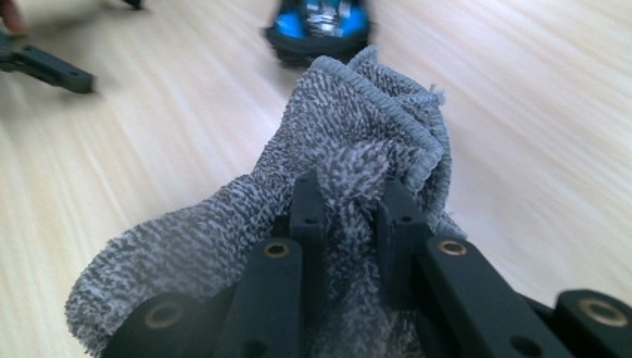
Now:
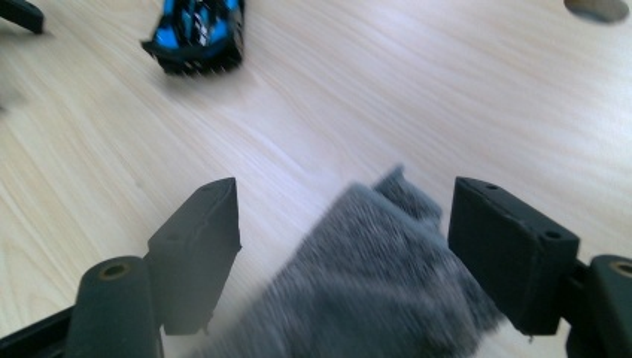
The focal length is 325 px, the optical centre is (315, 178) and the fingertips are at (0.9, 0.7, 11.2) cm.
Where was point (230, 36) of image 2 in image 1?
[364, 28]
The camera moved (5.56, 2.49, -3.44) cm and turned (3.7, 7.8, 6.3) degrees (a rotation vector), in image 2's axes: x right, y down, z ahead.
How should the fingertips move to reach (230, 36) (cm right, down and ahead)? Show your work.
In image 1: (364, 28)
Lens distortion: small
Without the rotation = (364, 28) rotated by (-3.7, -7.8, -6.3) degrees = (304, 52)
Disparity in x = 304 - 230 = 74 px
Pixels from centre = 304 - 315 = -11 px
Depth = (focal length × move right - pixels from centre × move ahead) / disparity = (325 × 5.56 - (-11) × (-3.44)) / 74 = (1807 - 37.84) / 74 = 1769.16 / 74 = 23.9 cm
Right of the camera = (x - centre x) × depth / focal length = (230 - 315) × 23.9 / 325 = -6.3 cm
Down from the camera = (y - centre y) × depth / focal length = (36 - 178) × 23.9 / 325 = -10.4 cm
Offset = (right, down, depth) - fingertips = (-6.3, -10.4, 23.9) - (0.9, 0.7, 11.2) = (-7.2, -11.1, 12.7) cm
Is that point where the fingertips would close? no
